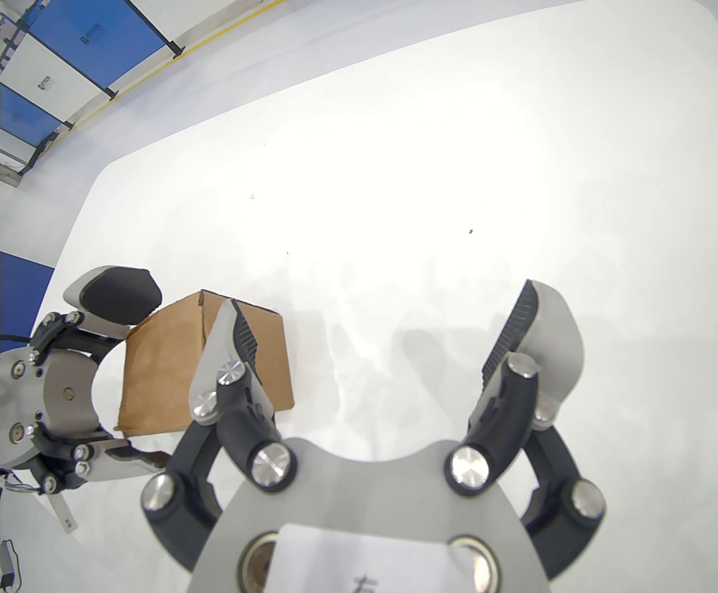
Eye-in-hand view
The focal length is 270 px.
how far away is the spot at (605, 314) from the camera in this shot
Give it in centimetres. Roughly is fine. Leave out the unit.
16
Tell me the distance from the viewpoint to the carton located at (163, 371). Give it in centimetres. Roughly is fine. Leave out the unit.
17
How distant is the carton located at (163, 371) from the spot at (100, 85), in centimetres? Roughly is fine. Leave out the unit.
498
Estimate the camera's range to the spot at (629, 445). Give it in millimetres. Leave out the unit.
136
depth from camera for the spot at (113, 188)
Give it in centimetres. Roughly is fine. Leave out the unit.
49
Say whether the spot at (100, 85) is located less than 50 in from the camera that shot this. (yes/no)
No
